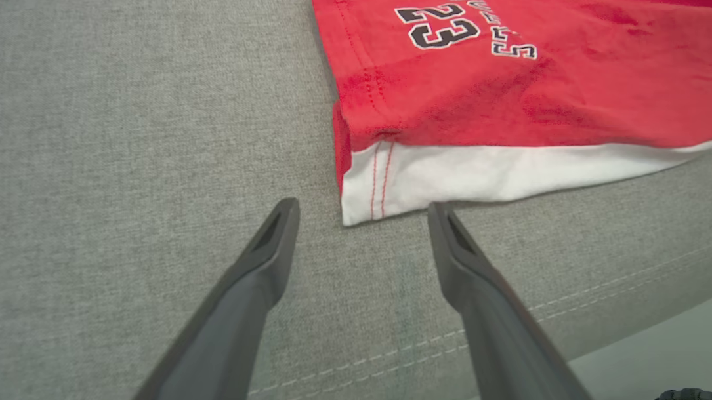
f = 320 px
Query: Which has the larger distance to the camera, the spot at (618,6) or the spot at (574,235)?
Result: the spot at (618,6)
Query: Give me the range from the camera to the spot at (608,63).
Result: 7 inches
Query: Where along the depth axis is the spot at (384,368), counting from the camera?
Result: 4 inches
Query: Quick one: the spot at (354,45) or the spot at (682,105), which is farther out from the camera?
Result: the spot at (682,105)
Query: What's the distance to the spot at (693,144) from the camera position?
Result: 6 inches
